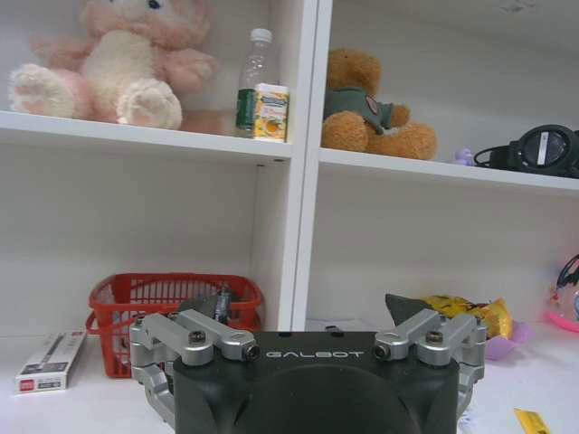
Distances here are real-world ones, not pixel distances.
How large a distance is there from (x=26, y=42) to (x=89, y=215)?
0.27 metres

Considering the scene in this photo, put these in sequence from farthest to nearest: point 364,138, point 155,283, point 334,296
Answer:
1. point 334,296
2. point 155,283
3. point 364,138

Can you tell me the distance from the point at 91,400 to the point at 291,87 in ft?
1.52

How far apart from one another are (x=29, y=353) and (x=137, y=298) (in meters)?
0.16

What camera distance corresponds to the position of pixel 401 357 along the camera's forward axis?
4.15 inches

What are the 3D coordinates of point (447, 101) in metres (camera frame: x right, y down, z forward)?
(0.347, -0.225, 0.679)

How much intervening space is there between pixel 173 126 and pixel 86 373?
358mm

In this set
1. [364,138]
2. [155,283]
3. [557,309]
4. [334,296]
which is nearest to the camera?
[364,138]

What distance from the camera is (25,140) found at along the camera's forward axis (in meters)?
0.41

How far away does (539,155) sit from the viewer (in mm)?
546

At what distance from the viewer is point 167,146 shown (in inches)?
14.18

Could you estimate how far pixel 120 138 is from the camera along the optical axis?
34.1 cm

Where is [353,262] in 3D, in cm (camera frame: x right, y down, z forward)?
(13.7, 12.1, 65.5)

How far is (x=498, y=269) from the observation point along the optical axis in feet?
2.45

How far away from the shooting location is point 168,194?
536mm

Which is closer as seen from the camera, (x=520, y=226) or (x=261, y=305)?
(x=261, y=305)

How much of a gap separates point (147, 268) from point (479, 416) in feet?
1.78

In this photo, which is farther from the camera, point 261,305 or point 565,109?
point 565,109

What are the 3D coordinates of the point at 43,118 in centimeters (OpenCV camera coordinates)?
(-25.0, -8.8, 31.9)

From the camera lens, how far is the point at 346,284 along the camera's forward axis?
25.81 inches

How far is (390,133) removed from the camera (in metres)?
0.57

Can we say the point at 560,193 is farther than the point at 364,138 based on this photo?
Yes

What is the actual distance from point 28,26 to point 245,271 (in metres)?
0.51
